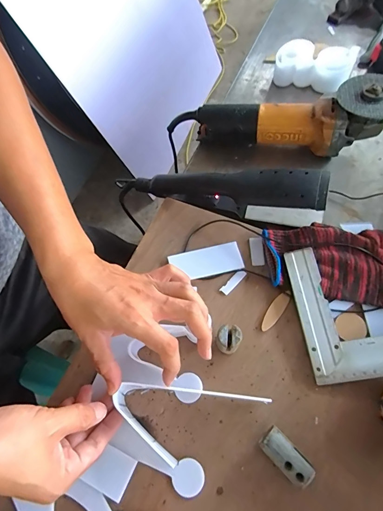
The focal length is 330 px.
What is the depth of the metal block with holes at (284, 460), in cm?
31.3
